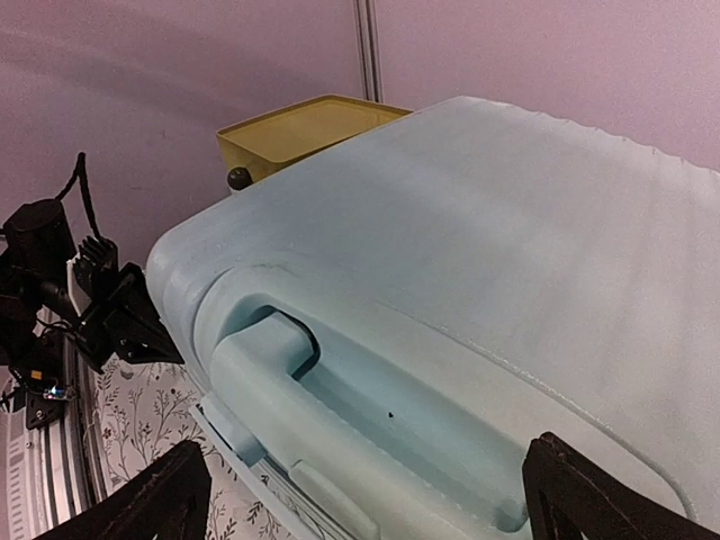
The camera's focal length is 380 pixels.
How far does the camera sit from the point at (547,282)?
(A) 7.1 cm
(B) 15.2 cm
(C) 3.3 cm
(B)

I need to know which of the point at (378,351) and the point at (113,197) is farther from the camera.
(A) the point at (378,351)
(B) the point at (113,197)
(B)

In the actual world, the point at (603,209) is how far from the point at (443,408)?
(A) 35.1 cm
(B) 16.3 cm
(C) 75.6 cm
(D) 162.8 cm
(B)

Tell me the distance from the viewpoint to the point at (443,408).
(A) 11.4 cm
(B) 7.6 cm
(A)

